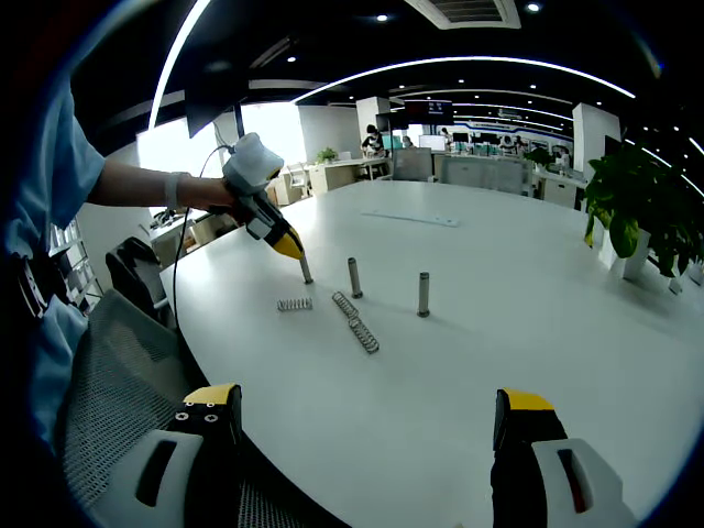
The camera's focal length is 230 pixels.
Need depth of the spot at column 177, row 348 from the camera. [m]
0.284 m
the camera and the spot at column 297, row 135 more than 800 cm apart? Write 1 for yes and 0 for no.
0
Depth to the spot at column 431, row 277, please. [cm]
36.0 cm
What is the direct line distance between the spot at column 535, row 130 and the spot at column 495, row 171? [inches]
221.9 in
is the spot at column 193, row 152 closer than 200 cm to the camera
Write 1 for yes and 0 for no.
0
